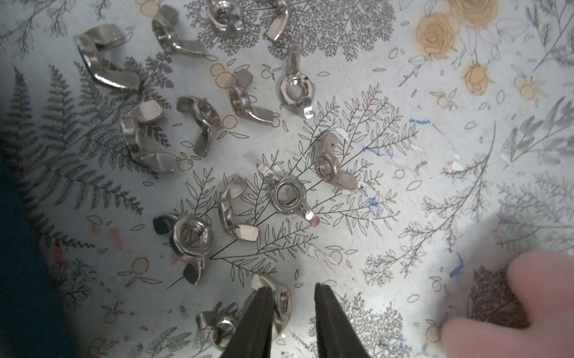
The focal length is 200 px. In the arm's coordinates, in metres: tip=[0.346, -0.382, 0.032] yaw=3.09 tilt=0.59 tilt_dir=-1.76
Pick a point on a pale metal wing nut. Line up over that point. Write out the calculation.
Pale metal wing nut: at (202, 111)
Where the gripper would land: (287, 280)
Error right in the image ~ -0.045 m
Error up in the image ~ 0.086 m
Image right, in the arm's axes = (cos(yaw), sin(yaw)) = (cos(3.09), sin(3.09)) = (-0.999, 0.052)
Image up, in the arm's axes = (-sin(yaw), cos(yaw)) = (-0.052, -0.999)
Move = error right * image right + error up * image up = -0.045 * (-0.999, 0.052) + 0.086 * (-0.052, -0.999) = (0.040, -0.088) m
New position = tip + move = (0.346, -0.382) + (0.040, -0.088) = (0.386, -0.470) m
Distance to move = sqrt(0.040**2 + (-0.088)**2) = 0.097 m
Lined up to begin with (within 0.02 m)? 0.097 >= 0.02, so no
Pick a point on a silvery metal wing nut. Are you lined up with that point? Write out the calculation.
Silvery metal wing nut: at (102, 38)
Where the gripper would land: (287, 280)
Error right in the image ~ -0.099 m
Error up in the image ~ 0.123 m
Image right, in the arm's axes = (cos(yaw), sin(yaw)) = (cos(3.09), sin(3.09)) = (-0.999, 0.052)
Image up, in the arm's axes = (-sin(yaw), cos(yaw)) = (-0.052, -0.999)
Move = error right * image right + error up * image up = -0.099 * (-0.999, 0.052) + 0.123 * (-0.052, -0.999) = (0.093, -0.128) m
New position = tip + move = (0.346, -0.382) + (0.093, -0.128) = (0.439, -0.510) m
Distance to move = sqrt(0.093**2 + (-0.128)**2) = 0.158 m
Lined up (within 0.02 m)? 0.158 >= 0.02, so no
